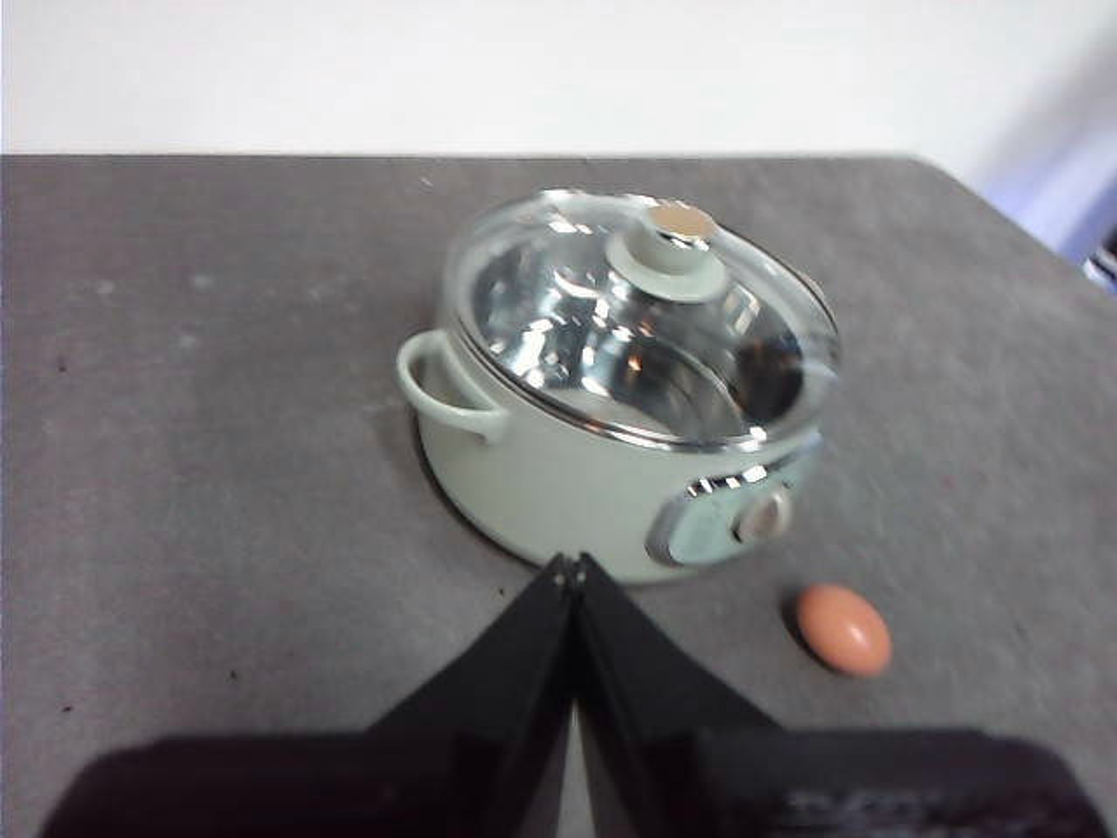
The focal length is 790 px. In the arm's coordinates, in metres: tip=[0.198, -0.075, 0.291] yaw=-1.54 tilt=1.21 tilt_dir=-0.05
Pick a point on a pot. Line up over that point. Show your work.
Pot: at (592, 437)
Where the gripper would land: below the picture
Error right in the picture ≈ 0.040 m
Error up in the picture ≈ 0.198 m
Picture right, in the arm's axes = (cos(yaw), sin(yaw)) = (cos(-1.54), sin(-1.54)) = (0.031, -1.000)
Picture up, in the arm's axes = (-sin(yaw), cos(yaw)) = (1.000, 0.031)
Move = error right × picture right + error up × picture up = 0.040 × (0.031, -1.000) + 0.198 × (1.000, 0.031) = (0.199, -0.034) m
Target = tip + move = (0.198, -0.075) + (0.199, -0.034) = (0.397, -0.109) m
Distance to move = √(0.199² + (-0.034)²) = 0.202 m
Lined up before the move (within 0.02 m)? 0.202 ≥ 0.02, so no
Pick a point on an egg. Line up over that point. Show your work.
Egg: at (847, 629)
Where the gripper would land: below the picture
Error right in the picture ≈ 0.216 m
Error up in the picture ≈ 0.185 m
Picture right, in the arm's axes = (cos(yaw), sin(yaw)) = (cos(-1.54), sin(-1.54)) = (0.031, -1.000)
Picture up, in the arm's axes = (-sin(yaw), cos(yaw)) = (1.000, 0.031)
Move = error right × picture right + error up × picture up = 0.216 × (0.031, -1.000) + 0.185 × (1.000, 0.031) = (0.192, -0.210) m
Target = tip + move = (0.198, -0.075) + (0.192, -0.210) = (0.390, -0.285) m
Distance to move = √(0.192² + (-0.210)²) = 0.285 m
Lined up before the move (within 0.02 m)? 0.285 ≥ 0.02, so no
